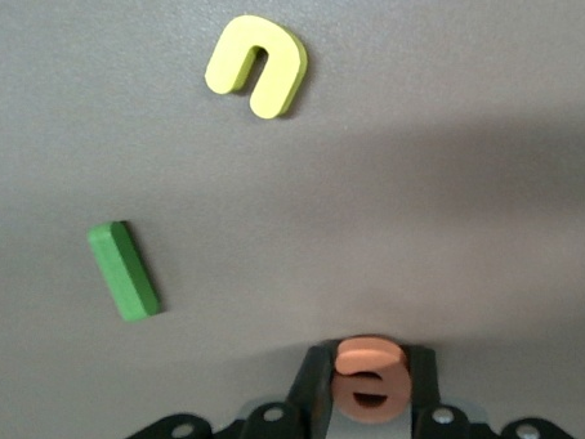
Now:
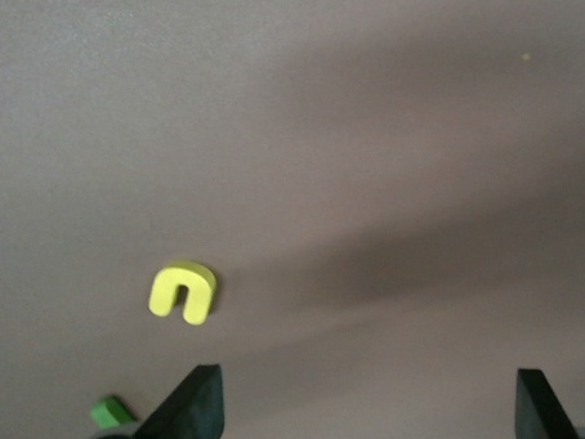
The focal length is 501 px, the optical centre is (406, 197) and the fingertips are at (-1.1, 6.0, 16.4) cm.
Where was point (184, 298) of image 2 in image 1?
[258, 71]
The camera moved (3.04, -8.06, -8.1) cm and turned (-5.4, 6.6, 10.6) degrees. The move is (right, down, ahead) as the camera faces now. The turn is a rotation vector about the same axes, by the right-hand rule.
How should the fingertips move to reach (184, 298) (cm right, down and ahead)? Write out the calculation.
Match in image 1: (258, 71)
Lens distortion: small
Without the rotation = (258, 71) rotated by (5.4, -6.6, -10.6) degrees = (161, 50)
Disparity in y = 50 - 298 = -248 px
Pixels from centre = 50 - 197 = -147 px
Depth = (focal length · move down - pixels from centre · move ahead) / disparity = (501 · (-8.06) - (-147) · (-8.1)) / (-248) = (-4038.06 - 1190.7) / (-248) = -5228.76 / (-248) = 21.1 cm
Right of the camera = (x - centre x) · depth / focal length = (184 - 406) · 21.1 / 501 = -9.3 cm
Down from the camera = (y - centre y) · depth / focal length = (298 - 197) · 21.1 / 501 = 4.3 cm
Offset = (right, down, depth) - fingertips = (-9.3, 4.3, 21.1) - (-1.1, 6.0, 16.4) = (-8.2, -1.7, 4.7) cm
Would the fingertips close on that exact spot? no
